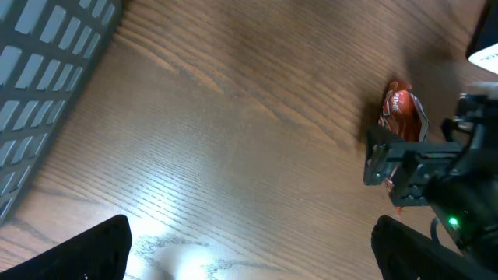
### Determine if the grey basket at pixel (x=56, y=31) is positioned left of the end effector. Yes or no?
yes

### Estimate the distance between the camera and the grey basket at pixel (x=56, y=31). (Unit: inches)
roughly 7.1in

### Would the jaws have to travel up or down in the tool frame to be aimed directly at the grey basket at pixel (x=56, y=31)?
up

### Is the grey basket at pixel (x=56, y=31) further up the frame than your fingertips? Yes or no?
yes

